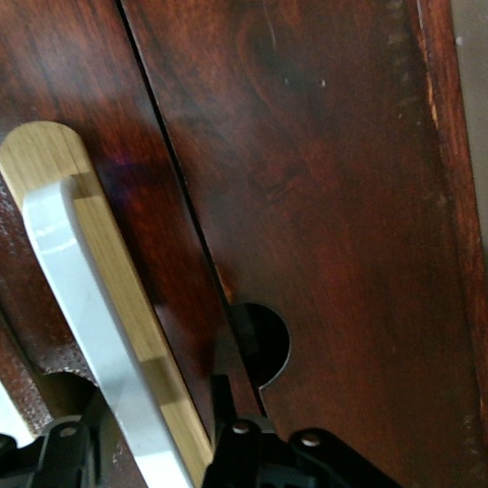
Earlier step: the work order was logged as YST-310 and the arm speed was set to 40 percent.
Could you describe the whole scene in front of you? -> I'm looking closely at glossy, reddish-brown wooden panels with a dark seam between them and a rounded cutout along it. On the left, a smooth white bar is attached to a pale wood strip with a rounded end. Black parts of my gripper show along the bottom edge.
How far is the round notch near [268, 341] from me, looking through this camera (centimeters)? Digits only. -> 16.7
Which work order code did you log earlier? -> The work order I logged was YST-310.
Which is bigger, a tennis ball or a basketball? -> A basketball
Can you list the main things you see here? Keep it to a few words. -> Dark wood panels, handle-like piece, black gripper parts
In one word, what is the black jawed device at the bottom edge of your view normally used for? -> Gripping
